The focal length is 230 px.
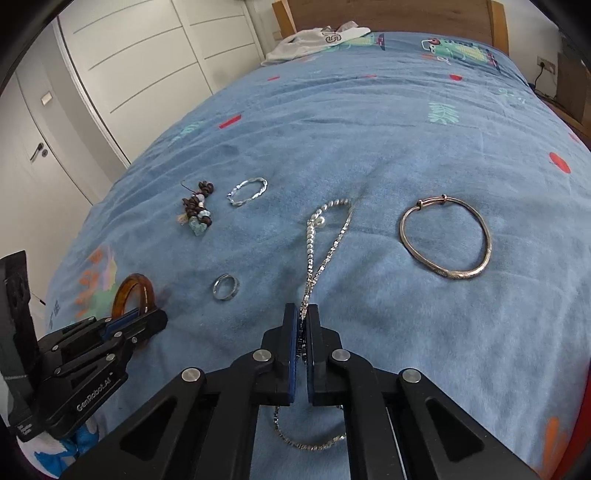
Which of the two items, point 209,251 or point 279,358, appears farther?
point 209,251

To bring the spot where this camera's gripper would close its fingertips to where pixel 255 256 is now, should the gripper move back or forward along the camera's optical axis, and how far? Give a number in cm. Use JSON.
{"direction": "forward", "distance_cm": 3.2}

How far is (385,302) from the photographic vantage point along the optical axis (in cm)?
11.7

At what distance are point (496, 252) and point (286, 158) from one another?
0.207 metres

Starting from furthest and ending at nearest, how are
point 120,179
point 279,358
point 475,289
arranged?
point 120,179 > point 475,289 > point 279,358

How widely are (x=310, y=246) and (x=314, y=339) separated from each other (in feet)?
0.243

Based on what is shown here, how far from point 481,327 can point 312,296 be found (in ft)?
0.334

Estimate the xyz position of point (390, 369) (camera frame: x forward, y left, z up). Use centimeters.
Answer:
(9.6, -4.5, -5.8)

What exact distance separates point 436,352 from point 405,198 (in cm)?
11.2

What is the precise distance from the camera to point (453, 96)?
0.267m

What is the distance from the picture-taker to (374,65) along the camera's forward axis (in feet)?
1.523

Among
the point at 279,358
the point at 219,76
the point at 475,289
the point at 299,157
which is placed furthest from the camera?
the point at 219,76

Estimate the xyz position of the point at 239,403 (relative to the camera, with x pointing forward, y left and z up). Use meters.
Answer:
(0.053, 0.017, -0.043)

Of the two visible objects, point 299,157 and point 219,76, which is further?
point 219,76

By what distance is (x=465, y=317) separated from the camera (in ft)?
0.320

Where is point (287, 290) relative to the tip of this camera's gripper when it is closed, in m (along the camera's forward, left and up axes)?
(0.010, 0.009, 0.013)

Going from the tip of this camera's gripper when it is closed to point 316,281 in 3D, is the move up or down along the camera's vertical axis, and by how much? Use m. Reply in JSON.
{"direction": "up", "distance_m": 0.019}

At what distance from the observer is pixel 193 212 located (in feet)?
0.674

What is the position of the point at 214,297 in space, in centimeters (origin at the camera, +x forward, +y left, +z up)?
(15.3, 6.2, -3.2)

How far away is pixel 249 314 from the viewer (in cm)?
13.7

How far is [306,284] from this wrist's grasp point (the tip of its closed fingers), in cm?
1.8

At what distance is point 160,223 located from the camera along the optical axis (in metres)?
0.225

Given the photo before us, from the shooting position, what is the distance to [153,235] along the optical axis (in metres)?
0.217

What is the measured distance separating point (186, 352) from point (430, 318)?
6.14 inches

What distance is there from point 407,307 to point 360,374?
6.0 cm

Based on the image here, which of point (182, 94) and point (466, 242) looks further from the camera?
point (182, 94)

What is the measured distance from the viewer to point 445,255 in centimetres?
12.4
